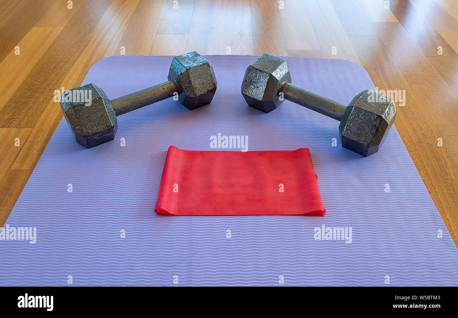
[request] will need to grip the hexagonal dumbbell end located at (366, 122), how wide is it
(in centimetres)
[reply] ~9.1 cm.
[request] Do you know how wide the dumbbell handle located at (313, 101) is (centimetres)?
[reply] ~2.5 cm.
[request] real length of the folded resistance band located at (238, 184) (centimetres)?
[reply] ~22.2 cm.
